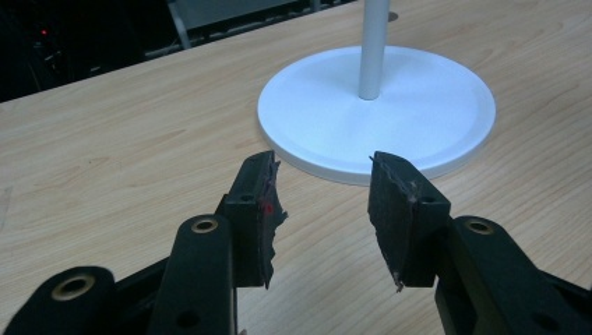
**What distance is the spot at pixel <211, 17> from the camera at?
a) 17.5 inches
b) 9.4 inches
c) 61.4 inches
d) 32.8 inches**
c)

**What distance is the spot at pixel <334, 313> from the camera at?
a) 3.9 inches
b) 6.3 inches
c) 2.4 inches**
b)

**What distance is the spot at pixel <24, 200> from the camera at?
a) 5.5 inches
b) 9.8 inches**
b)

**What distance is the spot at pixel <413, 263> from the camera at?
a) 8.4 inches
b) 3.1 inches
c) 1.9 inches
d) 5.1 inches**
b)

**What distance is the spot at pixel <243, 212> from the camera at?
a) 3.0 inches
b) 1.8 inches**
a)

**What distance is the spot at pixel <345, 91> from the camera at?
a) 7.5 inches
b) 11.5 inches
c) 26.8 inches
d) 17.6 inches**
b)

